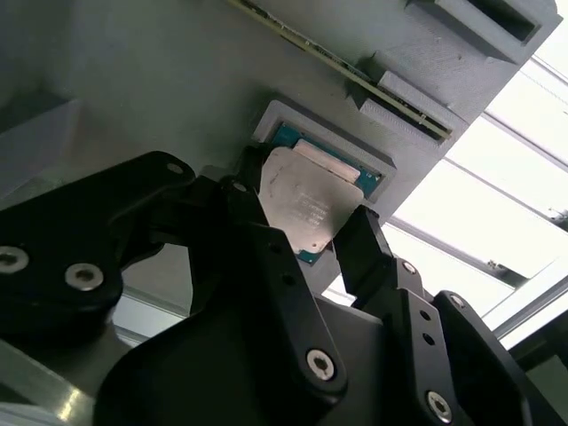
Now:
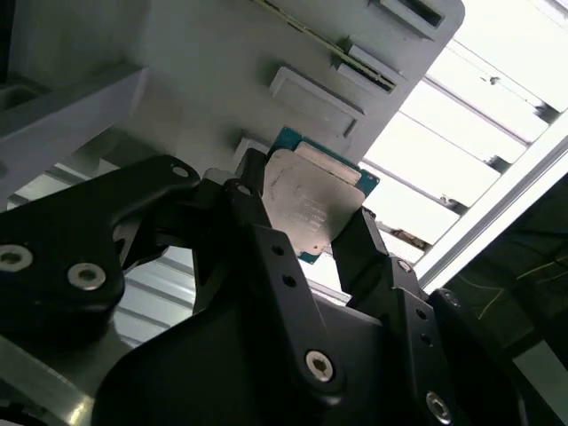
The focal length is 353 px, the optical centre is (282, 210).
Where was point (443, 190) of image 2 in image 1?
[494, 255]
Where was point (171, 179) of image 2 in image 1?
on the gripper
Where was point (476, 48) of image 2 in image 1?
[562, 69]
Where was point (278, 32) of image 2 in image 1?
[268, 47]
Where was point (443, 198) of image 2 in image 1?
[491, 263]
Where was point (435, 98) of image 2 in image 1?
[494, 138]
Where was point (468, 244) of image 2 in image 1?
[521, 318]
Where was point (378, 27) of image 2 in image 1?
[420, 39]
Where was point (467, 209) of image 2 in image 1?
[525, 280]
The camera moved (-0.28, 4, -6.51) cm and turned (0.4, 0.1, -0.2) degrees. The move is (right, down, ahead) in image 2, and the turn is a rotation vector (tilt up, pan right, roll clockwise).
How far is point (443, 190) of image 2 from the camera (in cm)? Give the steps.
Same point in image 1: (494, 255)
Lens distortion: small
With the camera's turn undone = (494, 255) rotated by (-0.4, -0.1, 0.2) degrees = (493, 258)
Shift in y = 258 - 190 = 68 px
Pixels from centre = 258 - 210 = 48 px
Depth = (focal length * move down - pixels from centre * move ahead) / shift = (353 * 4 - 48 * (-6.51)) / 68 = (1412 - (-312.48)) / 68 = 1724.48 / 68 = 25.4 cm
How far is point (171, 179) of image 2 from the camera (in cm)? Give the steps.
Same point in image 1: it moves with the camera, so can't triangulate
Depth by eye ≈ 10.2 cm
